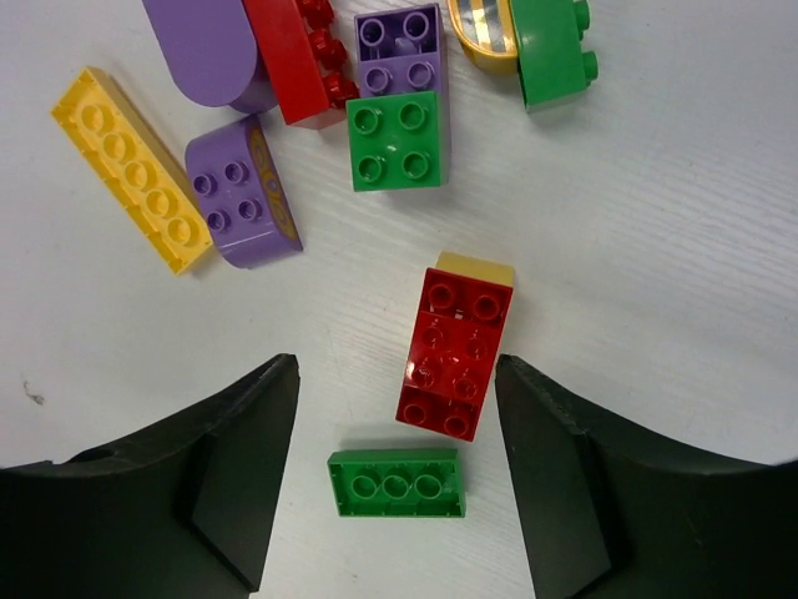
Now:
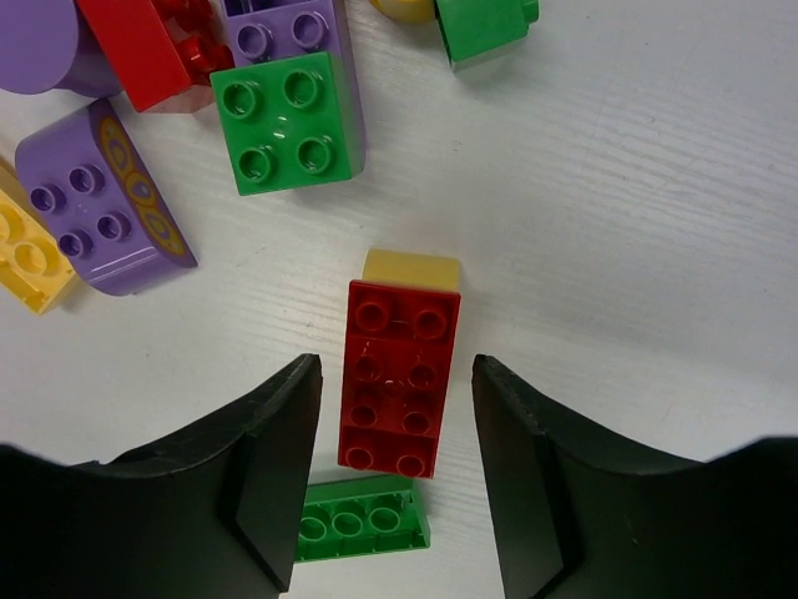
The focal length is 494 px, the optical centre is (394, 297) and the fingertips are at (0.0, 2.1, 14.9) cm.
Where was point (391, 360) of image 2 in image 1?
[452, 334]
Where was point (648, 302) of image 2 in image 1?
[679, 319]
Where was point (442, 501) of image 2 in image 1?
[479, 480]
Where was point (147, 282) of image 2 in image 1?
[262, 259]
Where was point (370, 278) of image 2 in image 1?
[442, 269]
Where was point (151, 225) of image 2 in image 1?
[276, 212]
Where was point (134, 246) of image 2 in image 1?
[260, 227]
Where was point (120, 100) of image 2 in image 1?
[267, 116]
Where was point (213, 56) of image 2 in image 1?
[346, 89]
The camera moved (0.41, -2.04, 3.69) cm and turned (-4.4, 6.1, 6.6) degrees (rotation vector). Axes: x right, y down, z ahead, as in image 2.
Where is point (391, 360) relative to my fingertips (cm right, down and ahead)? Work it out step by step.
In image 1: (452, 334)
Lens distortion: small
Corrected for the turn = (452, 334) rotated by (4.4, -6.1, -6.6) degrees = (401, 292)
Shift in y = 292 - 360 = -68 px
Pixels from centre = 292 - 297 = -5 px
Depth = (focal length × move down - pixels from centre × move ahead) / shift = (494 × (-2.04) - (-5) × 3.69) / (-68) = (-1007.76 - (-18.45)) / (-68) = -989.31 / (-68) = 14.5 cm
Right of the camera = (x - centre x) × depth / focal length = (391 - 394) × 14.5 / 494 = -0.1 cm
Down from the camera = (y - centre y) × depth / focal length = (360 - 297) × 14.5 / 494 = 1.8 cm
Offset = (right, down, depth) - fingertips = (-0.1, 1.8, 14.5) - (0.0, 2.1, 14.9) = (-0.1, -0.3, -0.4) cm
Between the fingers? yes
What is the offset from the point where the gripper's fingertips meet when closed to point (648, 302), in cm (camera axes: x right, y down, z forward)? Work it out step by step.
In image 1: (679, 319)
Lens distortion: small
Corrected for the turn = (679, 319) rotated by (4.4, -6.1, -6.6) degrees = (612, 253)
Shift in y = 253 - 302 = -49 px
Pixels from centre = 253 - 297 = -44 px
Depth = (focal length × move down - pixels from centre × move ahead) / shift = (494 × (-2.04) - (-44) × 3.69) / (-49) = (-1007.76 - (-162.36)) / (-49) = -845.4 / (-49) = 17.3 cm
Right of the camera = (x - centre x) × depth / focal length = (648 - 394) × 17.3 / 494 = 8.9 cm
Down from the camera = (y - centre y) × depth / focal length = (302 - 297) × 17.3 / 494 = 0.2 cm
Offset = (right, down, depth) - fingertips = (8.9, 0.2, 17.3) - (0.0, 2.1, 14.9) = (8.9, -1.9, 2.4) cm
Between the fingers? no
